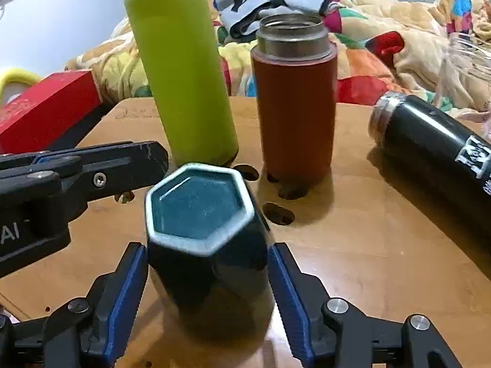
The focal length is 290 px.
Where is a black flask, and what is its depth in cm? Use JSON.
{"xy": [405, 135], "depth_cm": 18.3}
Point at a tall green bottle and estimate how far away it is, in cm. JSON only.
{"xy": [167, 5], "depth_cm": 16.6}
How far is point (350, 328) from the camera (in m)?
0.06
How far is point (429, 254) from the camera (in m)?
0.15
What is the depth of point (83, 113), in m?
0.60
